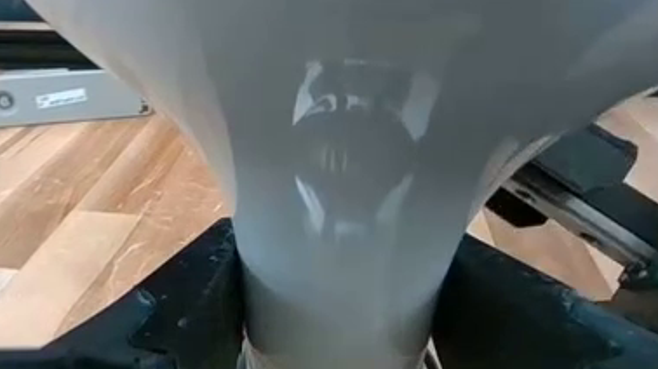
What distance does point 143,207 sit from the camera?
320mm

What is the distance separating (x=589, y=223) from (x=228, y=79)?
0.413 feet

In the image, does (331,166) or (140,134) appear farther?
(140,134)

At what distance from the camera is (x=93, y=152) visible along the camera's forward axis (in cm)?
37.2

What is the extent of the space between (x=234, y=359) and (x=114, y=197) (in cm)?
25.7

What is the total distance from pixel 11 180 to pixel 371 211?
0.33 m

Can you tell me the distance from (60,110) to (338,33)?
39.4 cm

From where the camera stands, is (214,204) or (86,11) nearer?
(86,11)

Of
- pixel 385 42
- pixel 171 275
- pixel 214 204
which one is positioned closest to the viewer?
pixel 385 42

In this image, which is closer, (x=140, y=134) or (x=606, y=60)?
(x=606, y=60)

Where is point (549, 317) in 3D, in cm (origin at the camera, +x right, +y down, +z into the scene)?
(2.6, 1.6, 7.1)

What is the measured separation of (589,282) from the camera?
0.879 feet

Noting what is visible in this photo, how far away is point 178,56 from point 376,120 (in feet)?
0.07

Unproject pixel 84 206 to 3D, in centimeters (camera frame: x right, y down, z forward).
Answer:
(-14.3, 1.3, 31.6)

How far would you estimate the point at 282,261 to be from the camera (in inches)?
3.09

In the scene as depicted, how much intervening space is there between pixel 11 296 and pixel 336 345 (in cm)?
22.0

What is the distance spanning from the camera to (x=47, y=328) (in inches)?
9.15

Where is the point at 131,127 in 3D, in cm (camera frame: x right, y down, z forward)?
(-14.8, -4.2, 40.6)

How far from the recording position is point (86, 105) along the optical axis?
397mm

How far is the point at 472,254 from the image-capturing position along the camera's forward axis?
9.1cm

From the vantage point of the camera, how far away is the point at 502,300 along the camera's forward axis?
78 mm

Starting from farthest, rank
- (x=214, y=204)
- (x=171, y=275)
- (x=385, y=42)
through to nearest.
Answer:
(x=214, y=204), (x=171, y=275), (x=385, y=42)

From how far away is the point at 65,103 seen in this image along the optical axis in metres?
0.39
